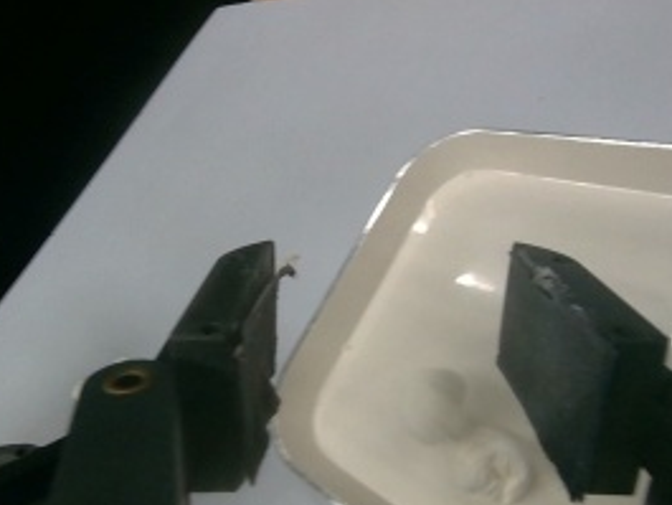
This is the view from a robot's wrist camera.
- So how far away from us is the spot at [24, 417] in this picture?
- 33.2 cm
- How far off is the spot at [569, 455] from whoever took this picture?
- 8.4 cm
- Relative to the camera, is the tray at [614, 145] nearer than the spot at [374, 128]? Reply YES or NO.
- YES
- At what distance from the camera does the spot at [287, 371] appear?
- 21.4 cm
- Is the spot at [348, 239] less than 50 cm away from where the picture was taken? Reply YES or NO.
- YES
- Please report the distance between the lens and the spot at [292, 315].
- 25.6 cm
